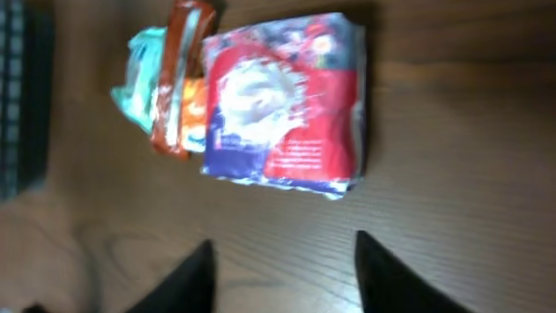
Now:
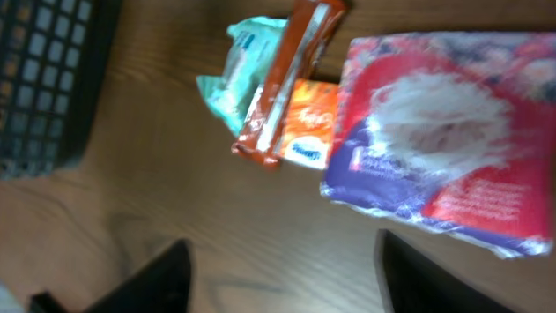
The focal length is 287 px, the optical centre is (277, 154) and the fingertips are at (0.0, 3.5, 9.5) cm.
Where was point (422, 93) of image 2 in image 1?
[243, 77]
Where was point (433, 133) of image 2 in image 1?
[252, 108]
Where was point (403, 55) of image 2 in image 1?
[236, 46]
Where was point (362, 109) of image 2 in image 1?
[215, 97]
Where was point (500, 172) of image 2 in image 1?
[303, 131]
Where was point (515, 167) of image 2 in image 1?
[313, 126]
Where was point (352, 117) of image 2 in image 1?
[211, 105]
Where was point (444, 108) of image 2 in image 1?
[256, 87]
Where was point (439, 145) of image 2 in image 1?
[256, 117]
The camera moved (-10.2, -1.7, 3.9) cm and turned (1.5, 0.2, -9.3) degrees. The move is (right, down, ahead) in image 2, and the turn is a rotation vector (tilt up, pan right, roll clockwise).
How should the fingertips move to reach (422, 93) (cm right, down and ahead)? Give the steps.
Same point in image 1: (243, 77)
Lens distortion: small
With the camera's turn undone = (243, 77) rotated by (-1.5, -0.2, 9.3) degrees = (254, 80)
Parallax in x = 254 - 422 = -168 px
Pixels from centre = 254 - 277 = -23 px
Depth = (focal length * move right - pixels from centre * move ahead) / parallax = (287 * (-10.2) - (-23) * 3.9) / (-168) = (-2927.4 - (-89.7)) / (-168) = -2837.7 / (-168) = 16.9 cm
Right of the camera = (x - centre x) * depth / focal length = (422 - 277) * 16.9 / 287 = 8.5 cm
Down from the camera = (y - centre y) * depth / focal length = (93 - 154) * 16.9 / 287 = -3.6 cm
From the fingertips = (right, down, depth) - fingertips = (8.5, -3.6, 16.9) - (0.0, 3.5, 9.5) = (8.5, -7.1, 7.4) cm
Between the fingers? no
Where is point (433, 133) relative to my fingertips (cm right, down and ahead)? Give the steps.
Same point in image 1: (252, 108)
Lens distortion: small
With the camera's turn undone = (252, 108) rotated by (-1.5, -0.2, 9.3) degrees = (258, 112)
Parallax in x = 258 - 433 = -175 px
Pixels from centre = 258 - 277 = -19 px
Depth = (focal length * move right - pixels from centre * move ahead) / parallax = (287 * (-10.2) - (-19) * 3.9) / (-175) = (-2927.4 - (-74.1)) / (-175) = -2853.3 / (-175) = 16.3 cm
Right of the camera = (x - centre x) * depth / focal length = (433 - 277) * 16.3 / 287 = 8.9 cm
Down from the camera = (y - centre y) * depth / focal length = (133 - 154) * 16.3 / 287 = -1.2 cm
From the fingertips = (right, down, depth) - fingertips = (8.9, -1.2, 16.3) - (0.0, 3.5, 9.5) = (8.9, -4.7, 6.8) cm
Between the fingers? no
